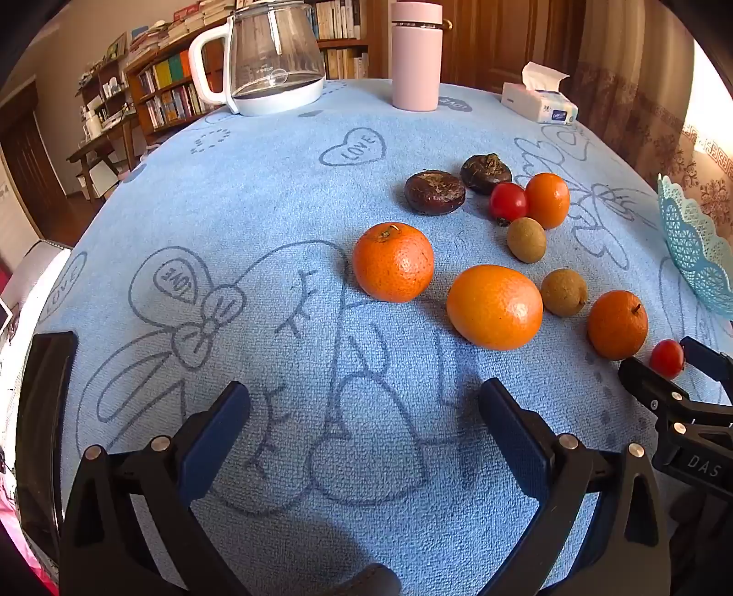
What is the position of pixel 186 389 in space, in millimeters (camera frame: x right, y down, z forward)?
(-80, 39, 106)

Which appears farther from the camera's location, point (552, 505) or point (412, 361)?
point (412, 361)

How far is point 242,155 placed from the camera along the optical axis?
23.0 centimetres

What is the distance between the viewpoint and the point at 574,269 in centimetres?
14.7

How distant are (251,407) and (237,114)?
1.330 feet

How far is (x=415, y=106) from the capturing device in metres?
0.301

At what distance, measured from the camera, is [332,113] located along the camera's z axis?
286 millimetres

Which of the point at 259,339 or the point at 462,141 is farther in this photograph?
the point at 462,141

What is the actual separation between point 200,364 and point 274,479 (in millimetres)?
63

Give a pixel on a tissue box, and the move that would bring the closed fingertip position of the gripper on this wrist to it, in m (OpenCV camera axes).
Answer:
(538, 98), offset (0.273, -0.353, 0.157)

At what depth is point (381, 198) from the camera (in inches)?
7.24

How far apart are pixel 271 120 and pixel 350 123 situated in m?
0.106

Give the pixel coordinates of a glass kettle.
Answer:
(270, 59)

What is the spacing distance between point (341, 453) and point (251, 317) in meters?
0.076

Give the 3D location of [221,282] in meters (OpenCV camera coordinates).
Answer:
(-0.079, -0.011, 0.143)

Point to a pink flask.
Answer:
(416, 54)

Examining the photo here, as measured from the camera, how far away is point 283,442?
9.5 cm

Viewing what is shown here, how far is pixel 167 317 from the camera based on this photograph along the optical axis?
12.8 centimetres

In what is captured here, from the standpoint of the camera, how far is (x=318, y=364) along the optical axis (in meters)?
0.115

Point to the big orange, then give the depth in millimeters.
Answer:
(495, 307), 100 millimeters

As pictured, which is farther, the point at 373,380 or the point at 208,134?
the point at 208,134
